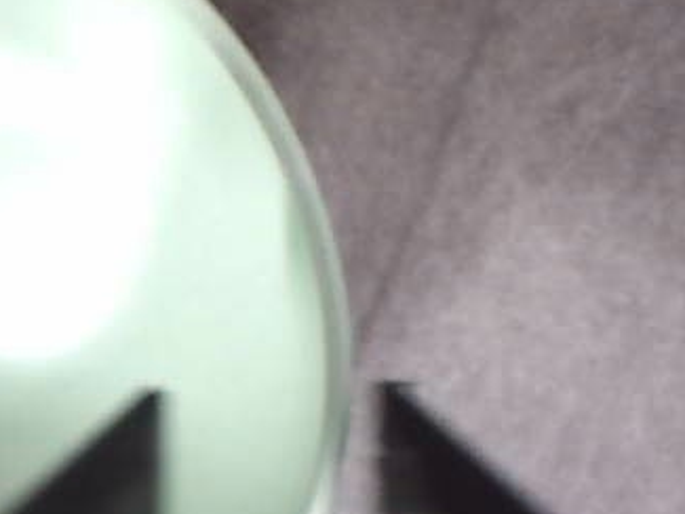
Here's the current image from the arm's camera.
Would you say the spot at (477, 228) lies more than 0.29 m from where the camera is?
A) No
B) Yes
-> A)
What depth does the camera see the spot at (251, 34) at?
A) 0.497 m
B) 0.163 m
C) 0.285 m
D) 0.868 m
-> B)
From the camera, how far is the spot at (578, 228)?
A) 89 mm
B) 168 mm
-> B)
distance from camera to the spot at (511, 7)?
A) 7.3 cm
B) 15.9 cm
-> B)
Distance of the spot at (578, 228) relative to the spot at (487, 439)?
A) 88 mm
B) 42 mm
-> B)
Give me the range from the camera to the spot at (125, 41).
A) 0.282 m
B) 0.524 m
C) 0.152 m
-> C)
